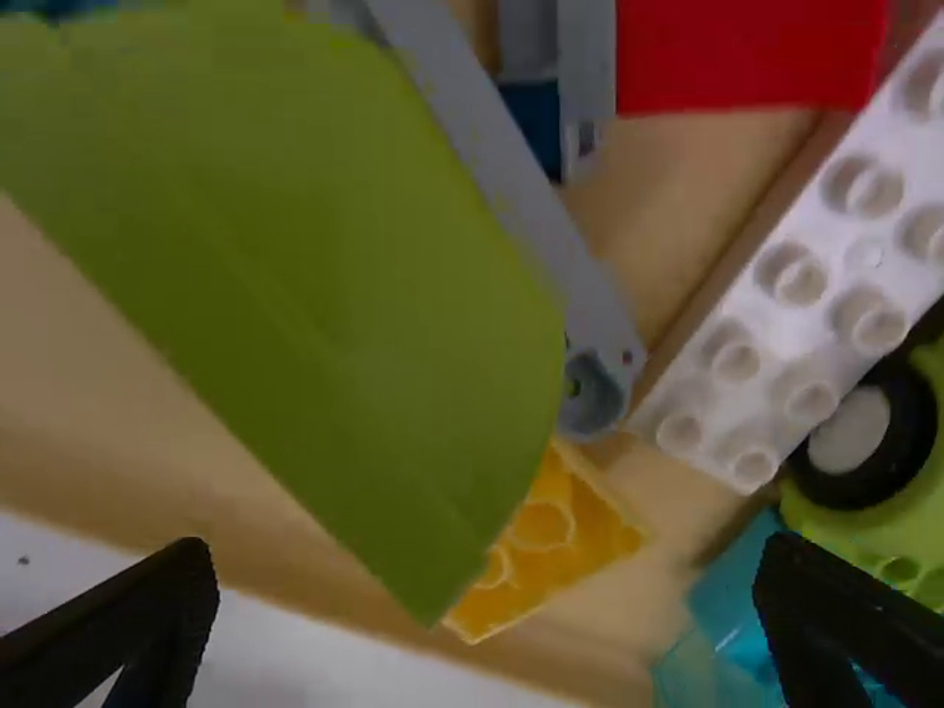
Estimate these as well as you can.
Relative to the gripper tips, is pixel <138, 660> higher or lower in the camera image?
lower
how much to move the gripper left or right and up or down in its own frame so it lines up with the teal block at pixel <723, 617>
right 5.3 cm, down 3.6 cm
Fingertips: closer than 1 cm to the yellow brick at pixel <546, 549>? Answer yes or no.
no
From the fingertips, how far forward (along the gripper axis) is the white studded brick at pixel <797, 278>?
2.1 cm
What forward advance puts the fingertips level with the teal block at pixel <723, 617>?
2.0 cm
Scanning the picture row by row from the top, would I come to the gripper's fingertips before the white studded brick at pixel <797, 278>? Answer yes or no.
no
